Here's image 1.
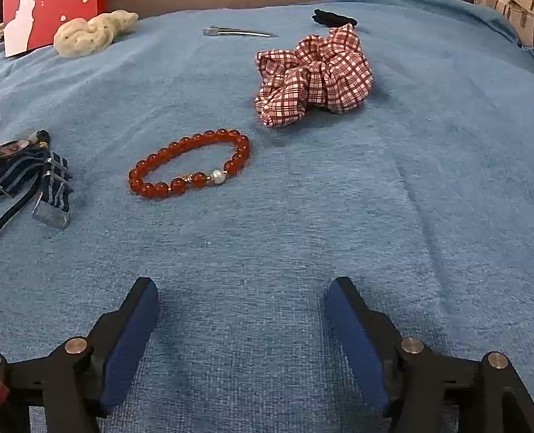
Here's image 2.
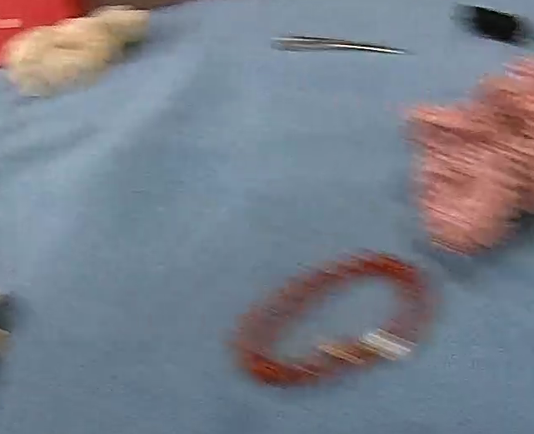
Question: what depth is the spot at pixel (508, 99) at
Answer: about 194 mm

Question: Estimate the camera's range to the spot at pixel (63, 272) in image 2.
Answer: about 215 mm

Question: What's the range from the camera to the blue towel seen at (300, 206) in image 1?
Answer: about 146 mm

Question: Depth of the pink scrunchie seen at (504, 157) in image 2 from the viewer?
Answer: about 174 mm

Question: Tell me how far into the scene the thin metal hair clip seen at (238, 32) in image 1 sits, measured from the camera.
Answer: about 299 mm

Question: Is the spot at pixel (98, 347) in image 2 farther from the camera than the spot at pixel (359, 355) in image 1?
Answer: yes

